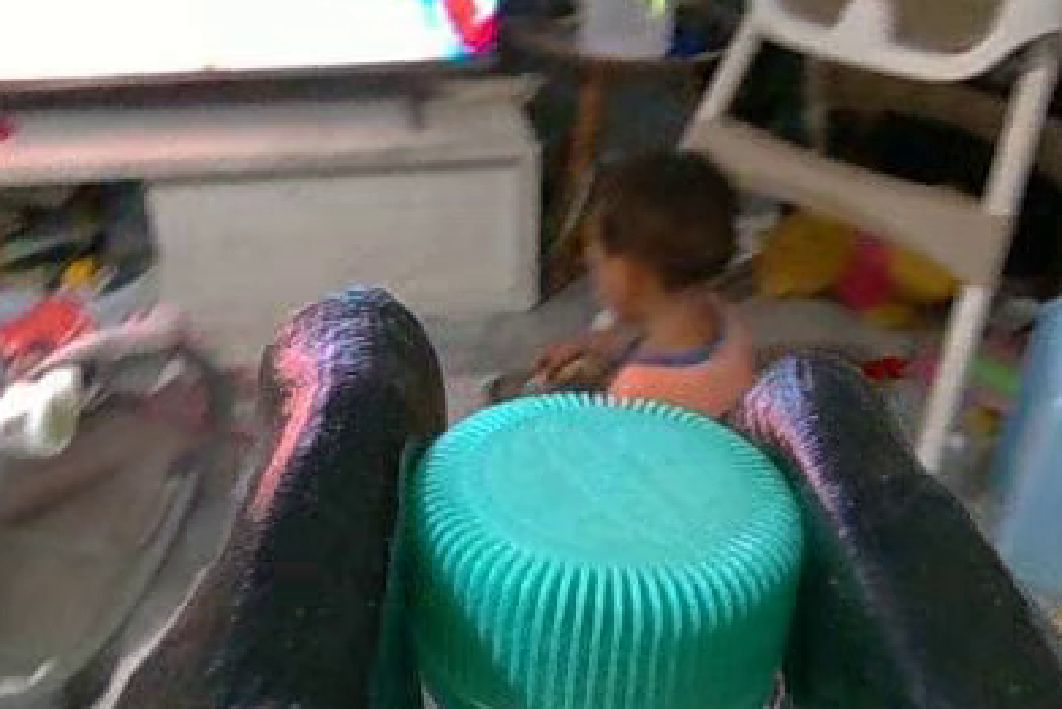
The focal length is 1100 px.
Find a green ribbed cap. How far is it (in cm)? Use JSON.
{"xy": [609, 550], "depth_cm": 7.1}
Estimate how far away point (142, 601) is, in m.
1.16
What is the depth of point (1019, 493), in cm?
110.5
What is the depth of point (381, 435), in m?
0.08
